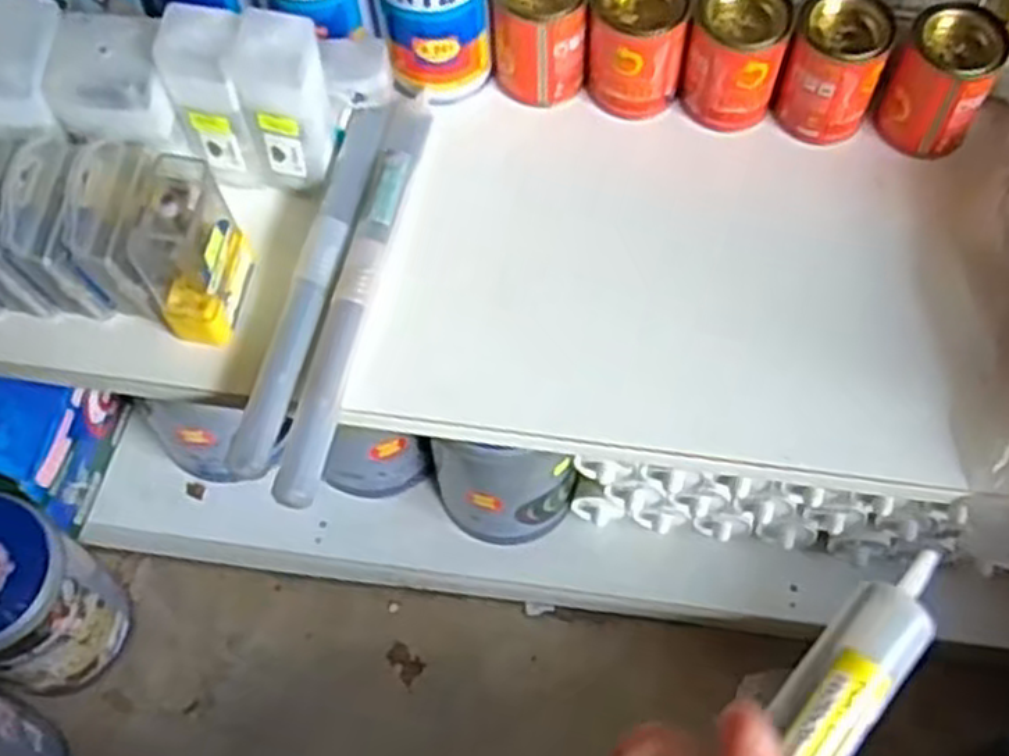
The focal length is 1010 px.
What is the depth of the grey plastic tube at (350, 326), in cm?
55.1
